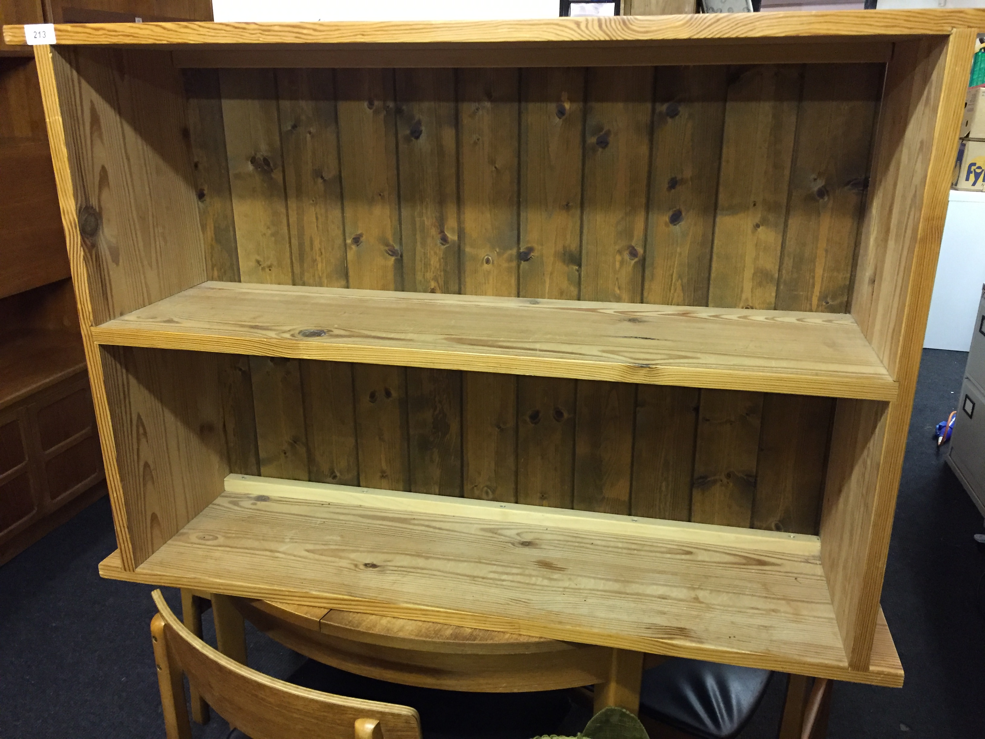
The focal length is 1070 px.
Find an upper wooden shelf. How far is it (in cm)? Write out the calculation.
Pixel: (518, 335)
Edge pixels: (93, 329), (890, 376)
Apparent span = sqrt((890 - 93)**2 + (376 - 329)**2) = 798 px
Actual span ~ 98.7 cm
Distance from the camera = focal length * actual span / apparent span = 1070 * 98.7 / 798 = 132.3 cm
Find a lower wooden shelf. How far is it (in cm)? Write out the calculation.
Pixel: (519, 575)
Edge pixels: (111, 558), (885, 629)
Apparent span = sqrt((885 - 111)**2 + (629 - 558)**2) = 777 px
Actual span ~ 104.8 cm
Distance from the camera = focal length * actual span / apparent span = 1070 * 104.8 / 777 = 144.3 cm
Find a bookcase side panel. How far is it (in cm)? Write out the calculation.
Pixel: (890, 315)
Edge pixels: (850, 660), (934, 39)
Apparent span = sqrt((934 - 850)**2 + (660 - 39)**2) = 627 px
Actual span ~ 70.6 cm
Distance from the camera = focal length * actual span / apparent span = 1070 * 70.6 / 627 = 120.5 cm
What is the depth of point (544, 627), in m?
1.334
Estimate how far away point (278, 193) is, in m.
1.497
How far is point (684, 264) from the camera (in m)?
1.409
